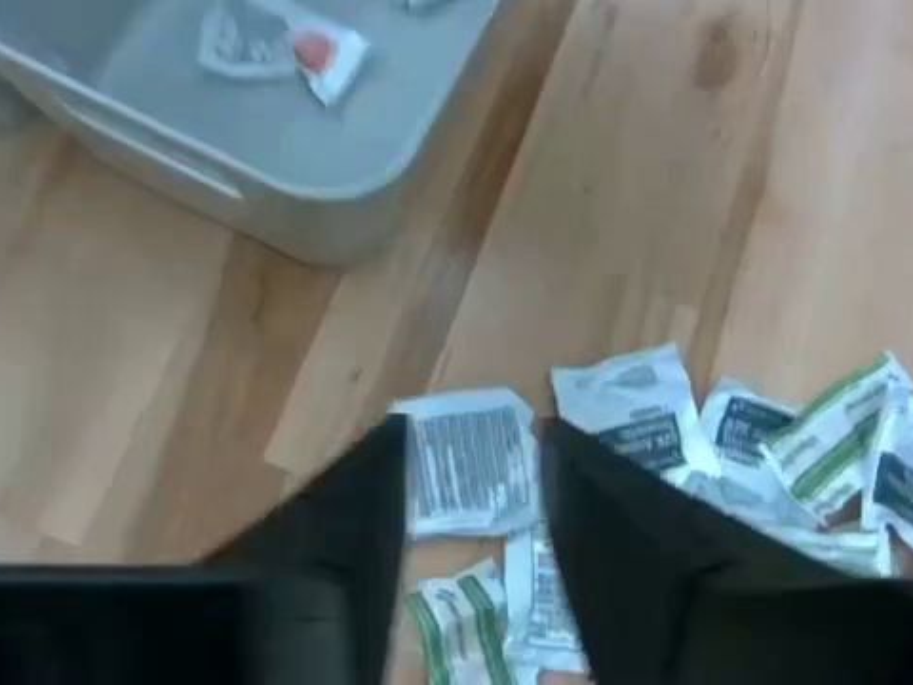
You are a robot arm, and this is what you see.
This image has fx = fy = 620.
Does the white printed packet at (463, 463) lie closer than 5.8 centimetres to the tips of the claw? No
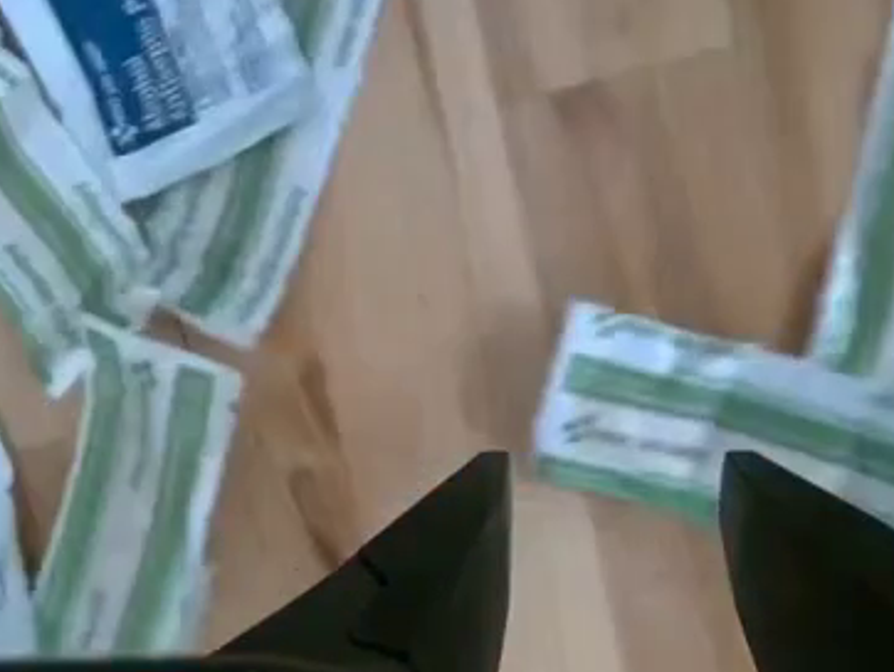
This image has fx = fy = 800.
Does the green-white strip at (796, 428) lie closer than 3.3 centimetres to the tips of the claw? No
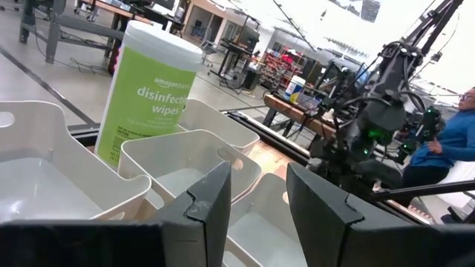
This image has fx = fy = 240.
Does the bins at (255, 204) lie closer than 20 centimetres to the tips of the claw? No
